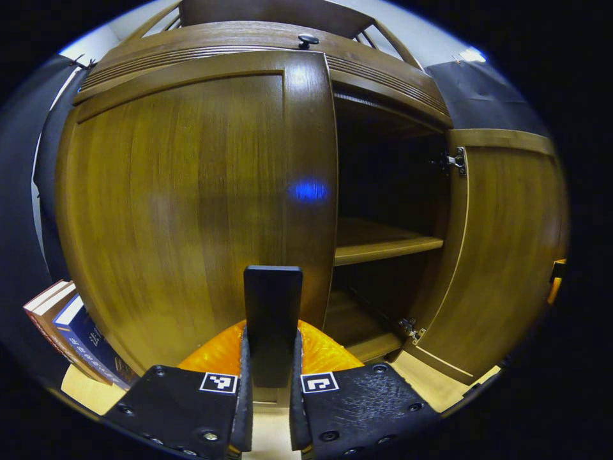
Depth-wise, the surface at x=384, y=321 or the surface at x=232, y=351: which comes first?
I'd say the surface at x=232, y=351.
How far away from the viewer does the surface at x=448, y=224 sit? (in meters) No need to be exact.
Roughly 0.28 meters.
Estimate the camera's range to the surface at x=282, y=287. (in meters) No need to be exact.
Depth: 0.10 meters.
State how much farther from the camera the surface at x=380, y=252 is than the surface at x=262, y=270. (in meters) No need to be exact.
0.13 meters more distance.
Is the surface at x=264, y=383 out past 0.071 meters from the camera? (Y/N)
Y
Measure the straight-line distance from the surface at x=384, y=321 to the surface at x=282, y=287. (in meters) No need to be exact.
0.45 meters or so.
